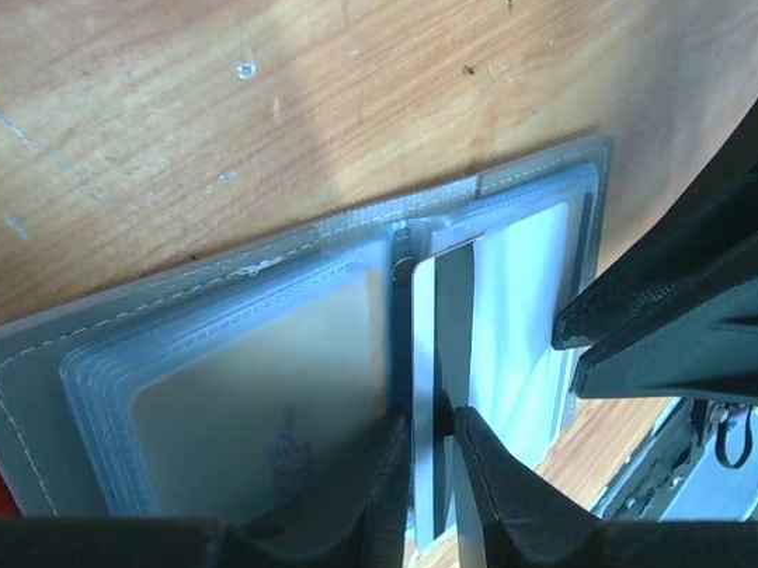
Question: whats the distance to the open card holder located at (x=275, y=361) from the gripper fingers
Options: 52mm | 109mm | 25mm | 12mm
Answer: 52mm

